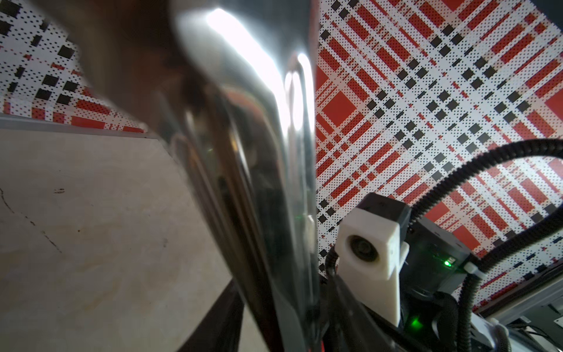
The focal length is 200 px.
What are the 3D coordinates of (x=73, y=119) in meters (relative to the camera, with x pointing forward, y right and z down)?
(0.466, -0.502, -0.121)

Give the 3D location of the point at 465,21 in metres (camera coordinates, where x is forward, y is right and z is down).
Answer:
(0.483, 0.441, -0.350)

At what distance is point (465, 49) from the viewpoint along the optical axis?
0.490 meters

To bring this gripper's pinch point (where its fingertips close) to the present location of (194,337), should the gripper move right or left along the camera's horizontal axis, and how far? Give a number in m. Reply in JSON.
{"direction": "left", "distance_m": 0.027}

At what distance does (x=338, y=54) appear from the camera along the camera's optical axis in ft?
1.825

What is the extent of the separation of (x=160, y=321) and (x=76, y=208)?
234 mm

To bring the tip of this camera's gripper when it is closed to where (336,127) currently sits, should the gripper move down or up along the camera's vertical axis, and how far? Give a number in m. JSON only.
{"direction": "up", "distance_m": 0.177}

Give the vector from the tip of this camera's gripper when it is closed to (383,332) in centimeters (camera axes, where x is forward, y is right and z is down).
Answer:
(4.5, 7.0, 5.3)

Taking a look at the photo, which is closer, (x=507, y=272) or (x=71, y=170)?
(x=71, y=170)

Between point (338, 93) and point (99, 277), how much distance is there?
0.629 m

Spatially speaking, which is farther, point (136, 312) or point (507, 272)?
point (507, 272)

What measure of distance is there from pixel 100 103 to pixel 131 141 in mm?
104

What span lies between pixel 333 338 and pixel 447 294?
0.166 m

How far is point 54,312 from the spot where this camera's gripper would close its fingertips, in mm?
352

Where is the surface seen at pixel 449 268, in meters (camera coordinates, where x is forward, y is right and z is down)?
(0.174, 0.144, 0.078)

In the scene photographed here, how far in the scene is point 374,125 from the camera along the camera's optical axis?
0.554 metres

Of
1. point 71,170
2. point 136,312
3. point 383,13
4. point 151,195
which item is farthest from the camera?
point 383,13

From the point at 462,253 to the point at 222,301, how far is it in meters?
0.206

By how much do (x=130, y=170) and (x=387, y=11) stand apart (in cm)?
75.5

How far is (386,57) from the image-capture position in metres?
0.530

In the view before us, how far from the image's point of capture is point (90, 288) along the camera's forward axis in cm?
29.0

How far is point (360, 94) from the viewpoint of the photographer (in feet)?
1.817

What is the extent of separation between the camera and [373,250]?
124 millimetres

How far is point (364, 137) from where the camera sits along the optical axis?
56.3 cm

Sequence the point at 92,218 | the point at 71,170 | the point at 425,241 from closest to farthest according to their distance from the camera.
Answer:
the point at 425,241 < the point at 92,218 < the point at 71,170

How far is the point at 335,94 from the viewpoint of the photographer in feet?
1.865

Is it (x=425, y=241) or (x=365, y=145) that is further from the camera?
(x=365, y=145)
